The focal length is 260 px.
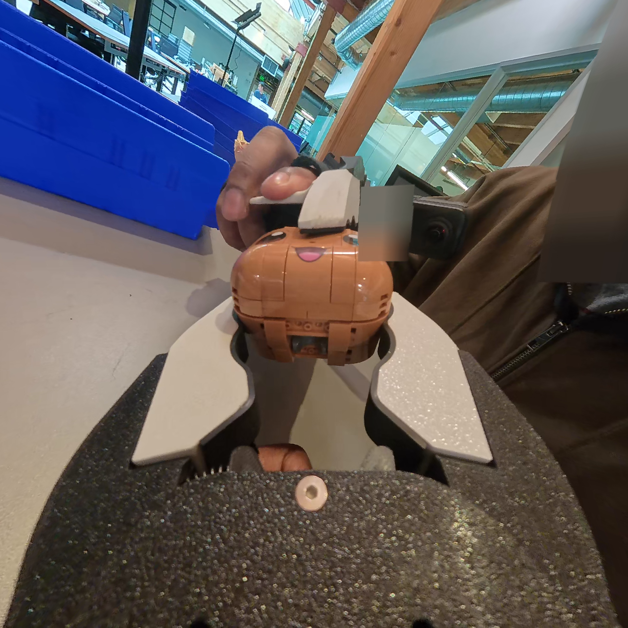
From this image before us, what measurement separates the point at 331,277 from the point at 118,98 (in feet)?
1.499

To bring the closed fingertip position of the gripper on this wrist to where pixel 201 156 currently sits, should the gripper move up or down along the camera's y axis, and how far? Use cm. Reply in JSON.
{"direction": "up", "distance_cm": 14.3}

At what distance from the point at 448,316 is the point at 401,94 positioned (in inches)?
231.69

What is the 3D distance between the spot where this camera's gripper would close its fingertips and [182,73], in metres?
5.945

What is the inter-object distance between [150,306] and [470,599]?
9.23 inches

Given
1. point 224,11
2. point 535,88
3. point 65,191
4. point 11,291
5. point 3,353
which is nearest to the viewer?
point 3,353

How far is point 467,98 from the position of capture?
131.57 inches

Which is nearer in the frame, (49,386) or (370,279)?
(370,279)

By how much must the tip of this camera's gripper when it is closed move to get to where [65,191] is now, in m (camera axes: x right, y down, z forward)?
(-0.235, -0.107, 0.106)

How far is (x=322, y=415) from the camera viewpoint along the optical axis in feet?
0.718

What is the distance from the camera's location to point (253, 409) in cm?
7.3

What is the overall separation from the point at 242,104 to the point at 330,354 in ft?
2.743

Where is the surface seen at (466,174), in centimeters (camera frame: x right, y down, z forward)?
(258.8, -236.1, 445.9)

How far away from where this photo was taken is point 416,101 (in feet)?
14.156

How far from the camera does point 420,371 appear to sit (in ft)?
0.266

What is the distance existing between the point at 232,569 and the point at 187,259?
0.292 metres

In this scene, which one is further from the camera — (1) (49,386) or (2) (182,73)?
(2) (182,73)

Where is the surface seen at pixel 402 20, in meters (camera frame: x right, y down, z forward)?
(0.431, -1.432, 1.284)

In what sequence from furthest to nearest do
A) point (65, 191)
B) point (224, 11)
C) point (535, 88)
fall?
point (224, 11) > point (535, 88) > point (65, 191)

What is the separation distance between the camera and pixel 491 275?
0.971 ft

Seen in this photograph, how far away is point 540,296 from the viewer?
0.252 metres

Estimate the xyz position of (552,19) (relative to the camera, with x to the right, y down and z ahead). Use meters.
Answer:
(1.888, -2.337, 2.088)

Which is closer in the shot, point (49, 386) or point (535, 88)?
point (49, 386)

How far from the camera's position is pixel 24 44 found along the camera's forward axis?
0.971 ft

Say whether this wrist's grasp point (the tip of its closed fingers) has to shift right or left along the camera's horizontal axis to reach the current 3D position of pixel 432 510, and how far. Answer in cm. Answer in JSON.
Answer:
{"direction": "right", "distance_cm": 2.2}

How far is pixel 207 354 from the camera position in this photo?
0.088m

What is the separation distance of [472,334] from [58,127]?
0.432 m
